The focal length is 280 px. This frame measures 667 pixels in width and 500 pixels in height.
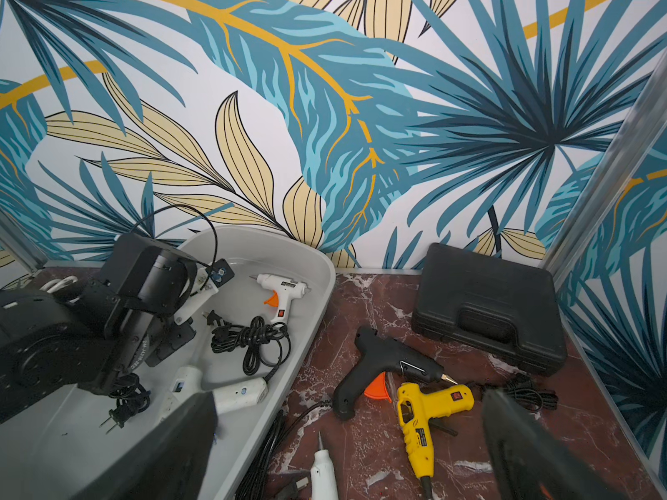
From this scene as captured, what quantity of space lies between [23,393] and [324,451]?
1.030 ft

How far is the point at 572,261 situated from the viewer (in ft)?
1.828

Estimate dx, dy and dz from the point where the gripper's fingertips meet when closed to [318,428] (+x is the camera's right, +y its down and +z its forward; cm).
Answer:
(-2.6, 19.8, 32.7)

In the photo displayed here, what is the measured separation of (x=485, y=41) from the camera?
0.381 meters

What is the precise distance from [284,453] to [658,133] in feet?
2.285

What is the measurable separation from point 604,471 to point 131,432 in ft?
2.162

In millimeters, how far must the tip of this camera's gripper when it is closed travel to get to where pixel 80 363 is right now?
255

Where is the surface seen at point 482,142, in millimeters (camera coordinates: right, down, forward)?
(255, -171, 464)

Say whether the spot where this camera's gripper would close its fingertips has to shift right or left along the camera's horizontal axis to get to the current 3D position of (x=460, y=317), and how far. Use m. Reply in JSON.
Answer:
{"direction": "right", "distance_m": 0.215}

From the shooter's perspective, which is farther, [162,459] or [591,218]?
[591,218]

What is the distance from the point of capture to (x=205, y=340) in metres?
0.523

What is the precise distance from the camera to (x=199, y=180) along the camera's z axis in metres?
0.554

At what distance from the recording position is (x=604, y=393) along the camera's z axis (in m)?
0.425

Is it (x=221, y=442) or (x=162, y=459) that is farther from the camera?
(x=221, y=442)

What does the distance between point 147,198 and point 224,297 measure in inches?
9.64

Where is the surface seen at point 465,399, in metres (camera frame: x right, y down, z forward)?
(0.201, 0.211, 0.417)

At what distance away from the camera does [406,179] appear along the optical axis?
519mm

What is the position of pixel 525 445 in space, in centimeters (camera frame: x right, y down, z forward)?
(5.0, 4.8, 7.1)

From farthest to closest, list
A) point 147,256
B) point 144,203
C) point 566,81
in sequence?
1. point 144,203
2. point 566,81
3. point 147,256

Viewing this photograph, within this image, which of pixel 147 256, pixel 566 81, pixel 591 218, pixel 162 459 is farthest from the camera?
pixel 591 218

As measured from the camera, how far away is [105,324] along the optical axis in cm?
25.9

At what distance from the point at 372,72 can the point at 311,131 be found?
13.0 centimetres

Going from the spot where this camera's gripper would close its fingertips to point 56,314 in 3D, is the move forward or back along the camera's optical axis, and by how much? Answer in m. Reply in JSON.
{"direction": "forward", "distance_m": 0.136}

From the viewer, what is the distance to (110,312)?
262 millimetres

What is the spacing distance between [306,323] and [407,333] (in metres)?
0.189

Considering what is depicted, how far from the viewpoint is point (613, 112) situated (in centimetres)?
41.6

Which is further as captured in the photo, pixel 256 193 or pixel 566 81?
pixel 256 193
